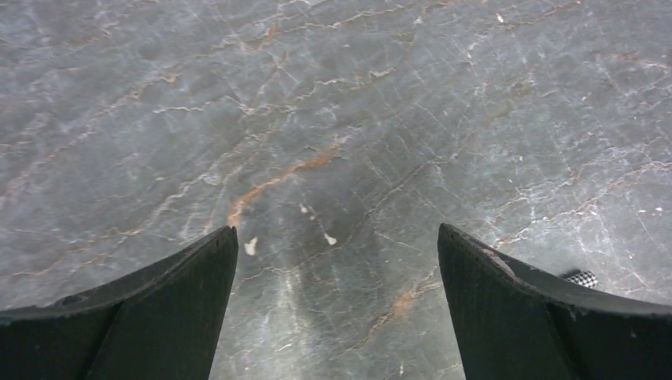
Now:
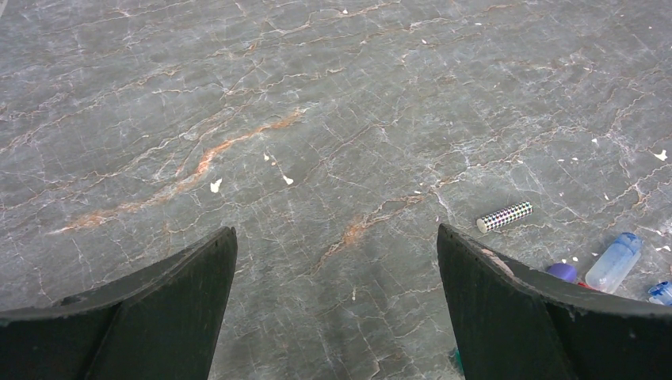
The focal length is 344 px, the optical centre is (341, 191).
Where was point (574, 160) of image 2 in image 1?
[658, 211]
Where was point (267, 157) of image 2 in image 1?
[304, 209]
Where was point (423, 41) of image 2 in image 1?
[499, 18]
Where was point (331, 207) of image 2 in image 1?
[379, 274]
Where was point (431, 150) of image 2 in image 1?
[493, 197]
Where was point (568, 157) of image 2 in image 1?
[651, 207]
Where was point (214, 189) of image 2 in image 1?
[250, 251]
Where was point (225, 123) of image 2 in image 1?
[250, 159]
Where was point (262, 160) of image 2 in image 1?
[299, 213]
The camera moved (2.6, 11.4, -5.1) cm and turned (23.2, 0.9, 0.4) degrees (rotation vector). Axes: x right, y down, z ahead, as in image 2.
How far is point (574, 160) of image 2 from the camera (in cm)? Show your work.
Match in image 1: (658, 211)
Lens distortion: small
Corrected for the turn = (658, 211) rotated by (-23.2, -0.9, -0.4) degrees = (684, 359)
Disparity in y = 359 - 160 = 199 px
Pixels from centre = 359 - 191 = 168 px
Depth = (focal length × move down - pixels from centre × move ahead) / disparity = (344 × 11.4 - 168 × (-5.1)) / 199 = (3921.6 - (-856.8)) / 199 = 4778.4 / 199 = 24.0 cm
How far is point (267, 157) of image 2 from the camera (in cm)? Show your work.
Match in image 1: (304, 209)
Lens distortion: small
Corrected for the turn = (304, 209) rotated by (-23.2, -0.9, -0.4) degrees = (295, 361)
Disparity in y = 361 - 157 = 204 px
Pixels from centre = 361 - 191 = 170 px
Depth = (focal length × move down - pixels from centre × move ahead) / disparity = (344 × 11.4 - 170 × (-5.1)) / 204 = (3921.6 - (-867)) / 204 = 4788.6 / 204 = 23.5 cm
